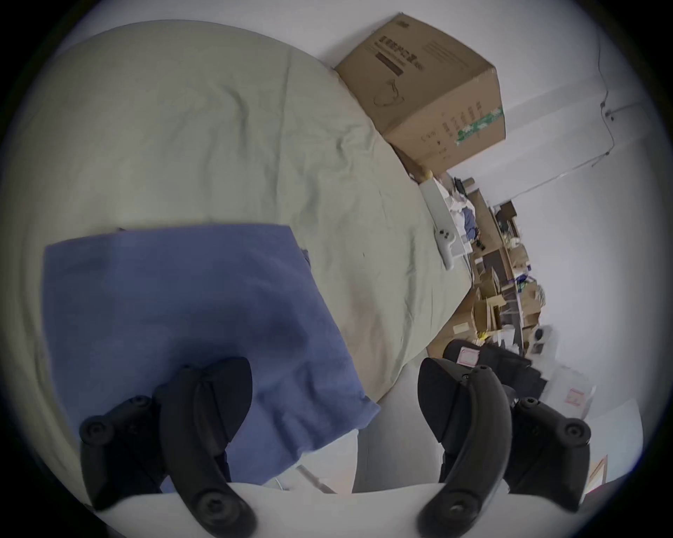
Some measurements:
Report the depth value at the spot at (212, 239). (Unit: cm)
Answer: Depth: 13.9cm.
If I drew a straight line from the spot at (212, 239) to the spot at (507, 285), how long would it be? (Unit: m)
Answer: Straight line: 2.504m.
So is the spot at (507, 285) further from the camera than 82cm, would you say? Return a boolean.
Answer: True
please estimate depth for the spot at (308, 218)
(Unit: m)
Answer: 0.227m or so.
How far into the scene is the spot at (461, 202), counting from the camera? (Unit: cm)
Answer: 84.3cm, roughly.
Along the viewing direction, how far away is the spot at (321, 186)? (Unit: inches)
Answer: The spot at (321, 186) sits about 10.3in away.
